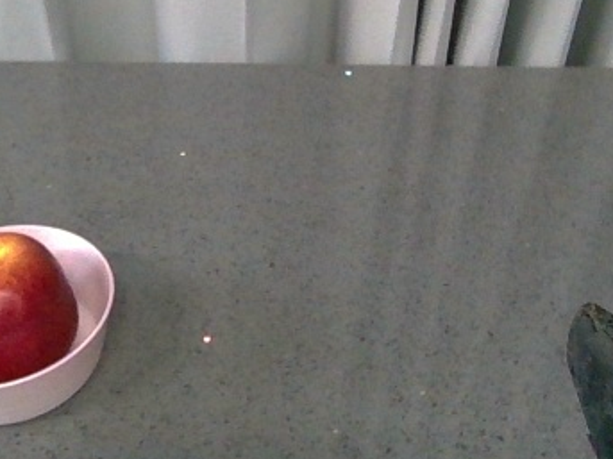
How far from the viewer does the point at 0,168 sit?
1.751 feet

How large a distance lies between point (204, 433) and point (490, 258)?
231 mm

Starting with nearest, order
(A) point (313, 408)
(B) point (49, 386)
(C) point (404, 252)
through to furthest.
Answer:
(B) point (49, 386) < (A) point (313, 408) < (C) point (404, 252)

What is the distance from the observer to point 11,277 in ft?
1.10

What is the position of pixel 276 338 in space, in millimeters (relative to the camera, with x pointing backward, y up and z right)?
(-418, -62, -18)

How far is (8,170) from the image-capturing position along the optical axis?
0.53 m

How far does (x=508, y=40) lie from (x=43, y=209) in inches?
18.91

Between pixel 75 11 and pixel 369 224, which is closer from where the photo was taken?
pixel 369 224

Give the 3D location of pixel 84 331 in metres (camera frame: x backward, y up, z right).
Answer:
(-0.392, -0.057, -0.124)

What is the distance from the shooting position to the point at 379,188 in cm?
54.9

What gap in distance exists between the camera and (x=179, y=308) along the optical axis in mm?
430

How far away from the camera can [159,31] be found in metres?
0.69

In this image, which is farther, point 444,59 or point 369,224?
point 444,59

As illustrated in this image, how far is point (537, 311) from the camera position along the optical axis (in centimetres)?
45.4

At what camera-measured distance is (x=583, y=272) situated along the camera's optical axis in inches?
19.16

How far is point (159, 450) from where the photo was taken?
1.158 ft

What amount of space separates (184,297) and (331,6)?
38.5cm

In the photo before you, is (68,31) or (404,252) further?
(68,31)

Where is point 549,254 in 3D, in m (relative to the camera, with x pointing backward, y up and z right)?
(-0.499, -0.015, 0.160)

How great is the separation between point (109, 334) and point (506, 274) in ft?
0.83

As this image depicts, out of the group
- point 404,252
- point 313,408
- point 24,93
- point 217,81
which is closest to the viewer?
point 313,408

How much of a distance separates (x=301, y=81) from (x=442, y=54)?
14.4cm

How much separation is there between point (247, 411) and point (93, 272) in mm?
115
